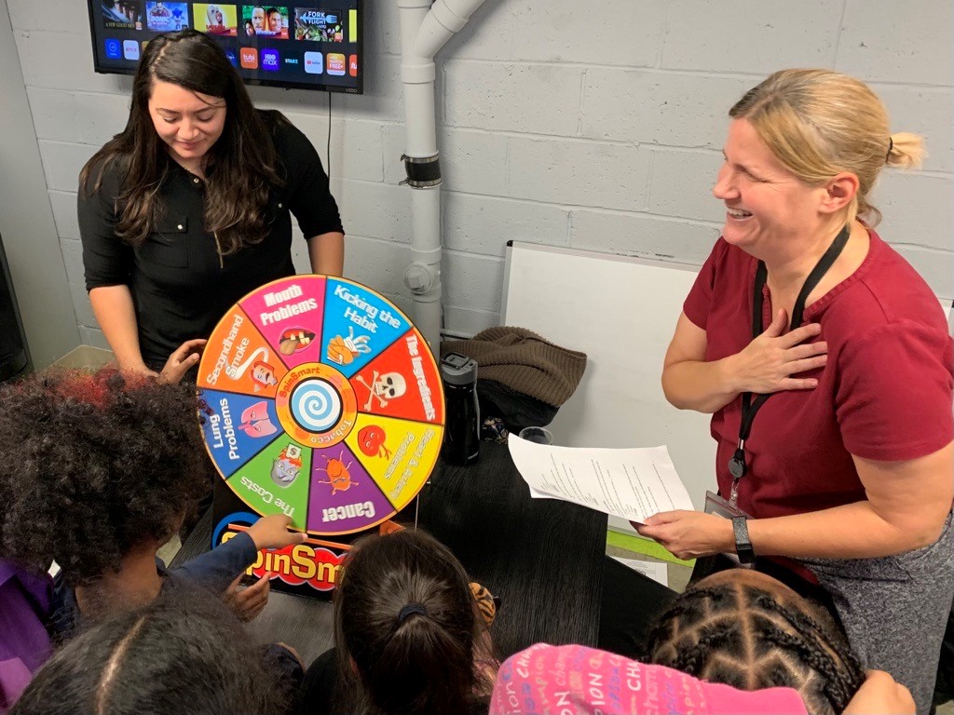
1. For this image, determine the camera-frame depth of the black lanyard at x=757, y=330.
about 62in
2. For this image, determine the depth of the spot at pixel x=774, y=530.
about 59in
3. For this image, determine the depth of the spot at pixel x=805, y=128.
about 54in
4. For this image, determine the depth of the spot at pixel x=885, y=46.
about 81in
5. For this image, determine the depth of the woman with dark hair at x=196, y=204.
about 77in
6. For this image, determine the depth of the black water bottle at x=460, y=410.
about 74in
